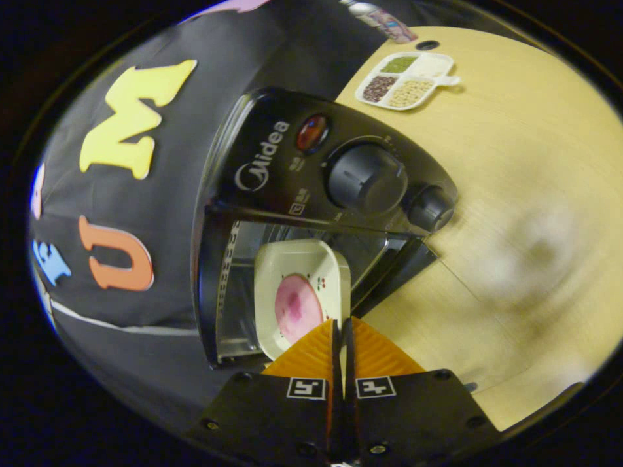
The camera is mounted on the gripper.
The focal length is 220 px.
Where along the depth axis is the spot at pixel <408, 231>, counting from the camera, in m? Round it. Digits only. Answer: 0.15
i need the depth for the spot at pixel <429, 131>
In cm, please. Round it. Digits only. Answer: 19
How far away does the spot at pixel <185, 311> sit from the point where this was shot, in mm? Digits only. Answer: 570
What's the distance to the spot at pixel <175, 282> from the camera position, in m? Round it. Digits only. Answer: 0.53
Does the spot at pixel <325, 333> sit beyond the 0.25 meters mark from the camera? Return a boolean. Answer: False
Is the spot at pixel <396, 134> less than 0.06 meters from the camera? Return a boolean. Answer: False
